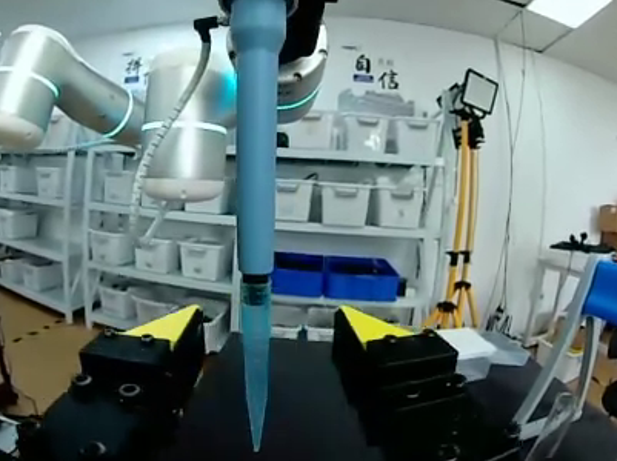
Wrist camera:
Tell me: the spot at pixel (108, 122) or the spot at pixel (391, 257), which is nearer the camera? Tell me briefly. The nearer one is the spot at pixel (108, 122).
Depth of the spot at pixel (42, 165) from the viewer, in centimetres? Tell me briefly. Its depth is about 235 cm.
Is the spot at pixel (285, 434) less than 20 cm out from the lens? (yes/no) No
